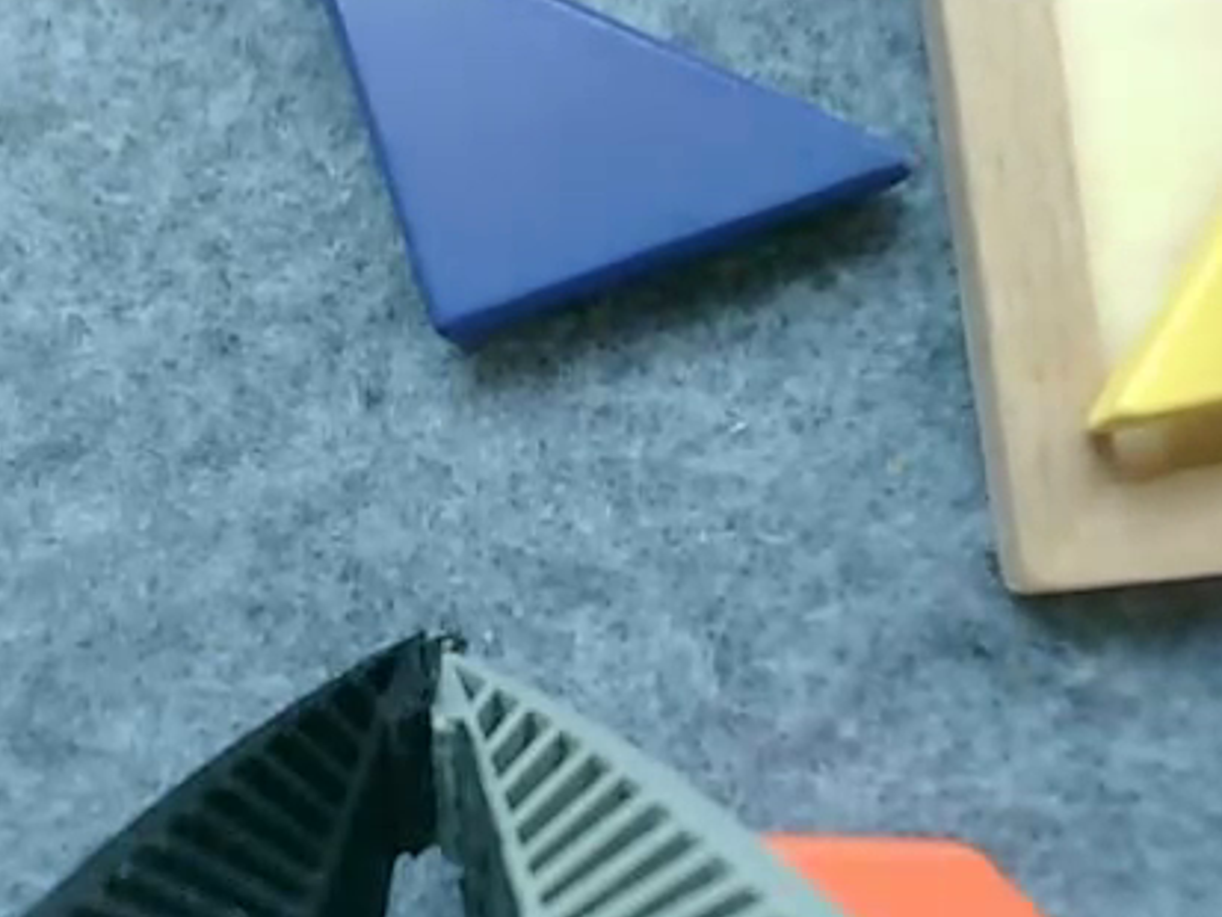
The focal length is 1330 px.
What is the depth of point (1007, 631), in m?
0.126
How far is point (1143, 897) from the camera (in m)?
0.123
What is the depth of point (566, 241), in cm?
12.4
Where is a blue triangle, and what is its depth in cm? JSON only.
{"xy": [566, 152], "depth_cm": 12.4}
